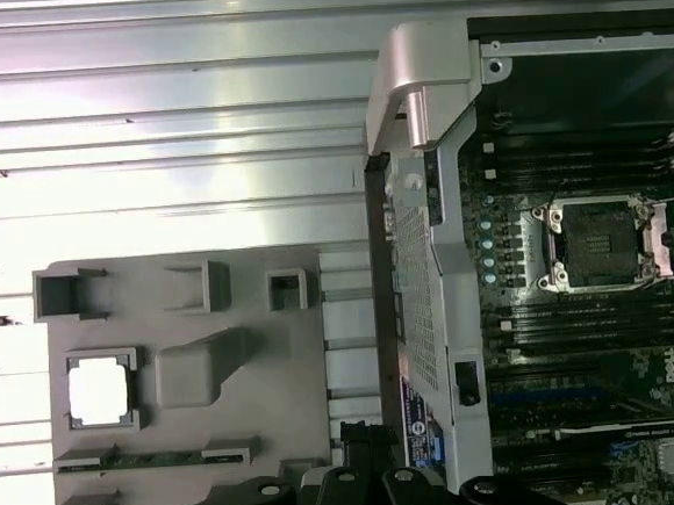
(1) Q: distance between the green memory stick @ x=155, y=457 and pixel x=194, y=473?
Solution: Roughly 33 millimetres.
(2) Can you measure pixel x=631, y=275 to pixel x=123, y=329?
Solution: Roughly 404 millimetres.
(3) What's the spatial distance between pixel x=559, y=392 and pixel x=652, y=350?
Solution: Roughly 82 millimetres.
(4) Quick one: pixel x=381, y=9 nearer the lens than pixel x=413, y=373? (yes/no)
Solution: No.
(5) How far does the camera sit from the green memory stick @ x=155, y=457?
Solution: Roughly 350 millimetres.
